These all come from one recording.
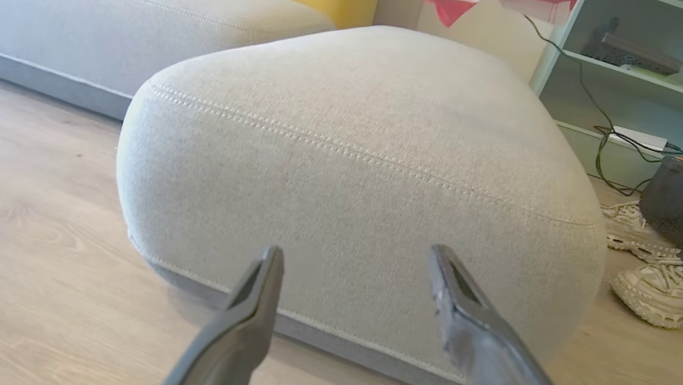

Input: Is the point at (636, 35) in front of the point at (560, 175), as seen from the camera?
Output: nope
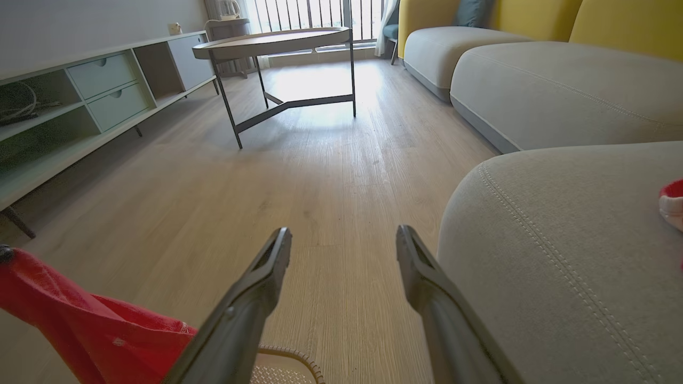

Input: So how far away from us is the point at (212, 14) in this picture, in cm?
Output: The depth is 281.2 cm.
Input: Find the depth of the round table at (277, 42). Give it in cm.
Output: It's about 106.0 cm away.
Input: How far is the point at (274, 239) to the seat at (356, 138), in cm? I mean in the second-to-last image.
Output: 14.0 cm
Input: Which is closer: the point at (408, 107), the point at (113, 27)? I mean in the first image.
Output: Pretty sure it's the point at (408, 107).
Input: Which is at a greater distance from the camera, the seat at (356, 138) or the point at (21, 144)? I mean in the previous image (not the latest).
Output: The point at (21, 144) lies farther out.
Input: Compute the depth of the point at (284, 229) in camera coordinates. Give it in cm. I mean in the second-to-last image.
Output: The depth is 39.8 cm.
